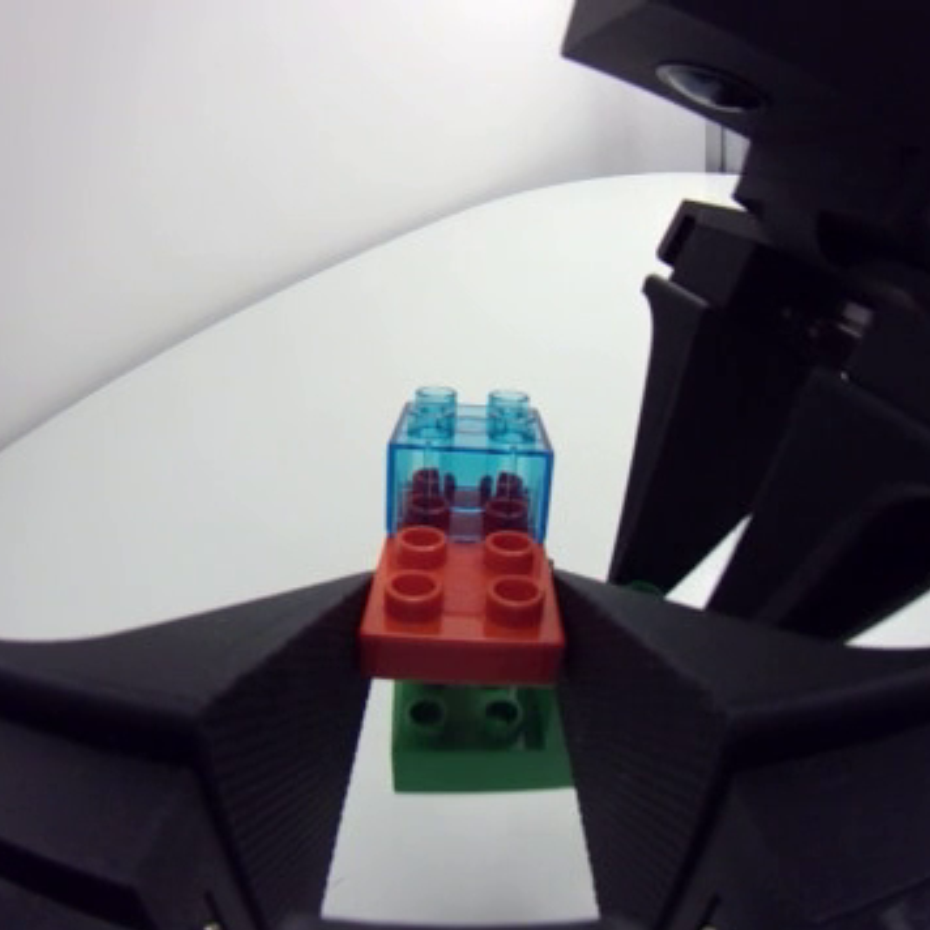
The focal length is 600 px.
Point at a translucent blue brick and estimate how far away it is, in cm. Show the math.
Position in the image: (471, 458)
Endpoints: (387, 461), (552, 467)
Span in the image = sqrt((552 - 387)**2 + (467 - 461)**2) = 165 px
Physical span ~ 3.1 cm
Distance = focal length * physical span / span in the image = 600 * 3.1 / 165 = 11.3 cm
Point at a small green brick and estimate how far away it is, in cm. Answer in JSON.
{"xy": [476, 732], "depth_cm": 9.7}
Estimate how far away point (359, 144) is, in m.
0.673
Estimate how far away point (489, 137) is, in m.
0.804
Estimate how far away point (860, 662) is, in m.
0.043
